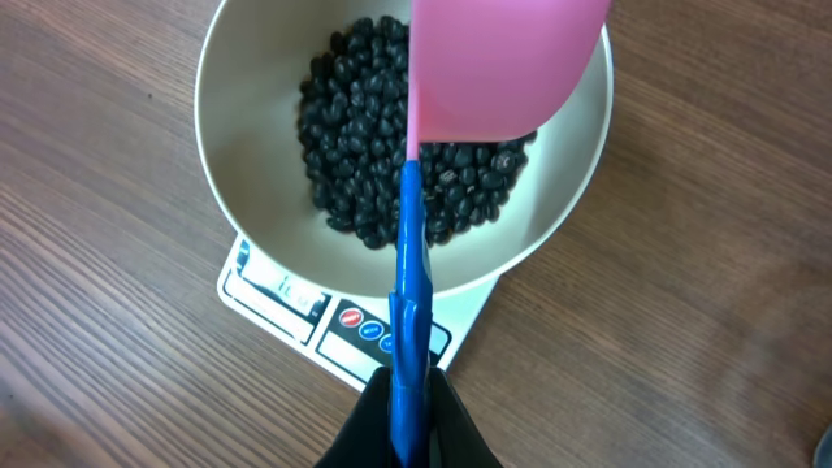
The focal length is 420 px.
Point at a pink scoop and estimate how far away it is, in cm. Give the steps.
Pixel: (501, 51)
Endpoints: (410, 70), (583, 70)
Size in the image = 583 - 410 = 173 px
Physical size ~ 4.3 cm
Distance = focal length * physical size / size in the image = 420 * 4.3 / 173 = 10.4 cm
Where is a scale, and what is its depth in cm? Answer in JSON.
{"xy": [333, 326], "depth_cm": 25.4}
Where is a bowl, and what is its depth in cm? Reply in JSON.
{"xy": [267, 38], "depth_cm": 20.0}
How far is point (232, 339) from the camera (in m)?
0.286
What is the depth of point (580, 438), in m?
0.247
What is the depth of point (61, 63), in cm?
31.7
